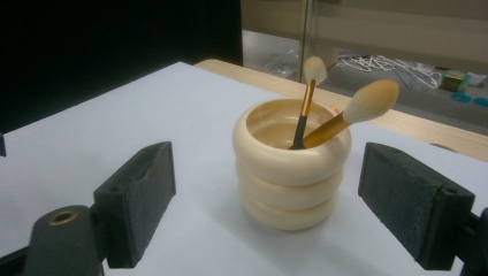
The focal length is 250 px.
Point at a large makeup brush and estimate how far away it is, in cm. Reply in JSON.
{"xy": [373, 100], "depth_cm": 15.4}
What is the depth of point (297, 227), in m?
0.233
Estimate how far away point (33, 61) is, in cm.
73.5
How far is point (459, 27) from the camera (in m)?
1.176
